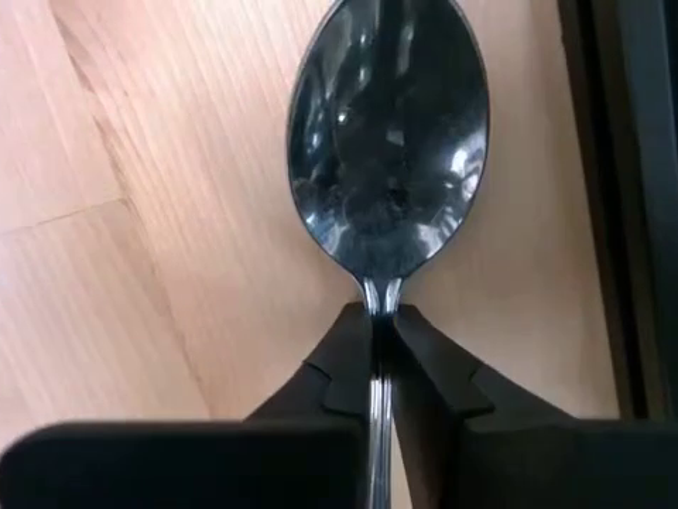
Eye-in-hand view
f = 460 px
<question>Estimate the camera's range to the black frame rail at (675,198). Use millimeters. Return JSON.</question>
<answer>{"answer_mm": 82}</answer>
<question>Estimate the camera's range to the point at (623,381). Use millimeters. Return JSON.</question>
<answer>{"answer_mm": 101}</answer>
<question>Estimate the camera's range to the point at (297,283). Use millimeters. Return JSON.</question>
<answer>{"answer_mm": 98}</answer>
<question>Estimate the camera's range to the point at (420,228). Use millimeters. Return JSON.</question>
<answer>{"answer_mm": 86}</answer>
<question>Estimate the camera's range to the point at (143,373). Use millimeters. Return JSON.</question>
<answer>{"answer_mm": 106}</answer>
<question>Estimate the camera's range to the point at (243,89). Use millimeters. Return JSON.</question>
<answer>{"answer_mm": 87}</answer>
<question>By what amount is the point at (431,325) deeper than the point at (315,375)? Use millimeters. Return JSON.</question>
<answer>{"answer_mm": 22}</answer>
